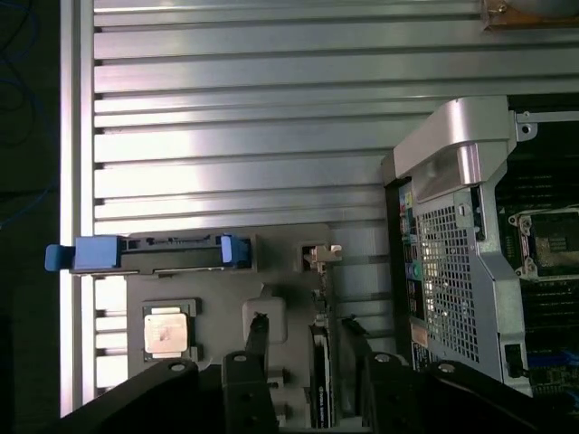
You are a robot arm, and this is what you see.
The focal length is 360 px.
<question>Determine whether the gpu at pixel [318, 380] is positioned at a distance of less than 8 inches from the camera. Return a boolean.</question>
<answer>false</answer>
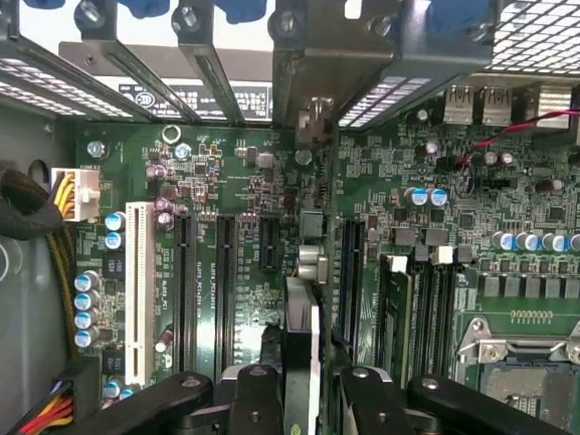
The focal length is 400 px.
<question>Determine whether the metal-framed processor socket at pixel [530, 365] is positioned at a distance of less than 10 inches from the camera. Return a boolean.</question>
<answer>true</answer>
